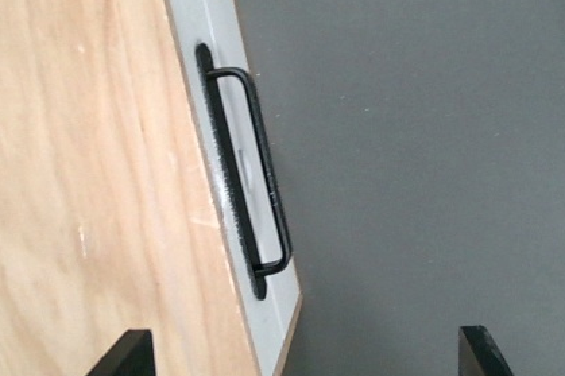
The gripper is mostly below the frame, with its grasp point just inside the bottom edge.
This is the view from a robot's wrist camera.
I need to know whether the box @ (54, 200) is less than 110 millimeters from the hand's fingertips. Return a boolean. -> False
